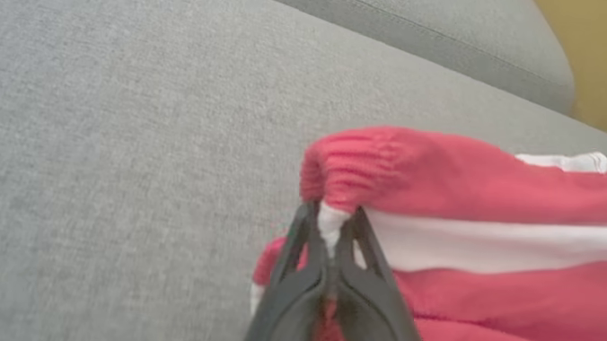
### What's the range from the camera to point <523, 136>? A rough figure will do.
32 centimeters

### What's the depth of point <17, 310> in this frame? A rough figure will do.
13 centimeters

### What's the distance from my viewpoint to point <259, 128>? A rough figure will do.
21 centimeters

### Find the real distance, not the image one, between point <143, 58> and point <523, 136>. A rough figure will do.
26 centimeters

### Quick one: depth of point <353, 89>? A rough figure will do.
27 centimeters

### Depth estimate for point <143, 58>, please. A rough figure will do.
22 centimeters

